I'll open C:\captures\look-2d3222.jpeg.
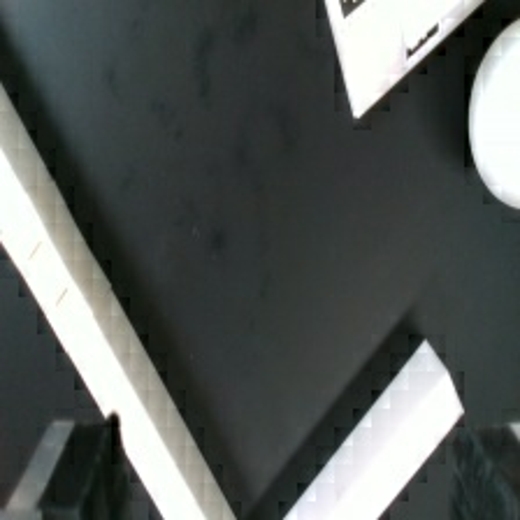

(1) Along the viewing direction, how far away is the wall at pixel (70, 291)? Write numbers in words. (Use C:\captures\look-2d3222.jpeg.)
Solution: twenty centimetres
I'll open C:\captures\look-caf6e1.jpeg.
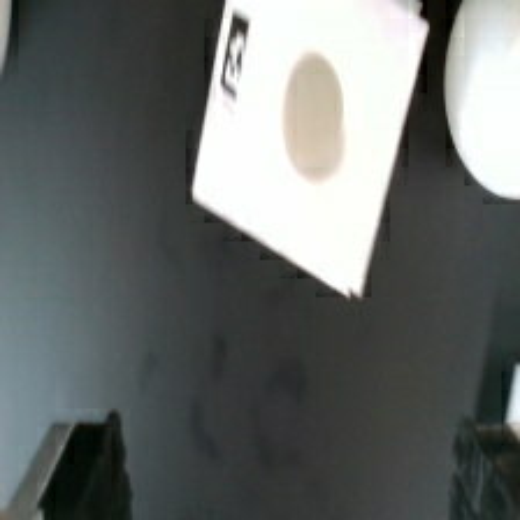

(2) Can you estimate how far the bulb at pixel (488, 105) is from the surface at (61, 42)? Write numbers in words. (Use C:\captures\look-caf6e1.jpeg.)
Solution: nineteen centimetres
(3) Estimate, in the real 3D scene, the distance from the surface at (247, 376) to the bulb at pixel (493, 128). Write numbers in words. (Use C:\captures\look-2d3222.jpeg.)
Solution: seventeen centimetres
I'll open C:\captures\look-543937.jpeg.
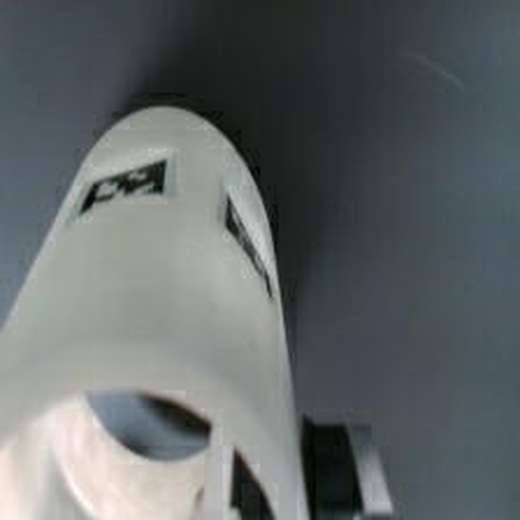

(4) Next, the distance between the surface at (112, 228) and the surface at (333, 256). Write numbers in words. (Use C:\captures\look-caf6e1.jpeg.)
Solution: twelve centimetres
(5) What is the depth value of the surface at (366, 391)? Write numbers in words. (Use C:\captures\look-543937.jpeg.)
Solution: sixteen centimetres
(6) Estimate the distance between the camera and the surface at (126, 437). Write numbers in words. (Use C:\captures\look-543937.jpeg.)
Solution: sixteen centimetres
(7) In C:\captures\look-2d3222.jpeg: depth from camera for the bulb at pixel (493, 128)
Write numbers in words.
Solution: twenty centimetres
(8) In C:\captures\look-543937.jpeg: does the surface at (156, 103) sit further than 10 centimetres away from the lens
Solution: yes
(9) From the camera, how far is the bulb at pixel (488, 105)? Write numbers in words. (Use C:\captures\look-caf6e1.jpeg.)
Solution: fourteen centimetres
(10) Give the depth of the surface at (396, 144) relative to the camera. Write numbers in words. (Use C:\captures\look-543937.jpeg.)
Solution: fifteen centimetres
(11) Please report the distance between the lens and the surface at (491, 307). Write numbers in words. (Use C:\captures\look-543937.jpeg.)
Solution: sixteen centimetres
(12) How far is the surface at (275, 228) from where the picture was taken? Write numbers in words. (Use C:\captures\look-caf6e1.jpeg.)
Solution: thirteen centimetres
